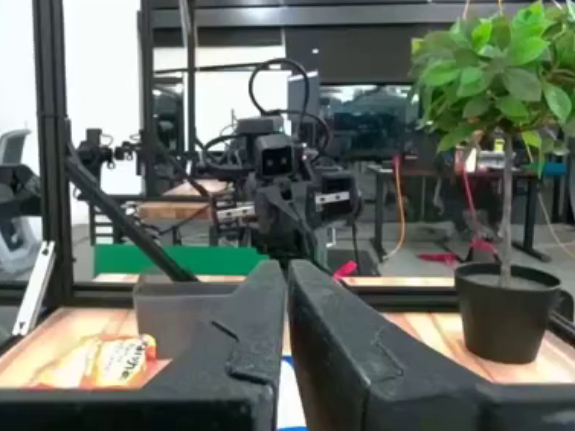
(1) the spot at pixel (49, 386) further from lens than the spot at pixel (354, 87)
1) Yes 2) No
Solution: 2) No
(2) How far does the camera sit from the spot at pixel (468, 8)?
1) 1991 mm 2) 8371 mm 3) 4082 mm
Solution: 3) 4082 mm
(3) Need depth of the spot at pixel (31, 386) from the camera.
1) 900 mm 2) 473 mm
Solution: 2) 473 mm
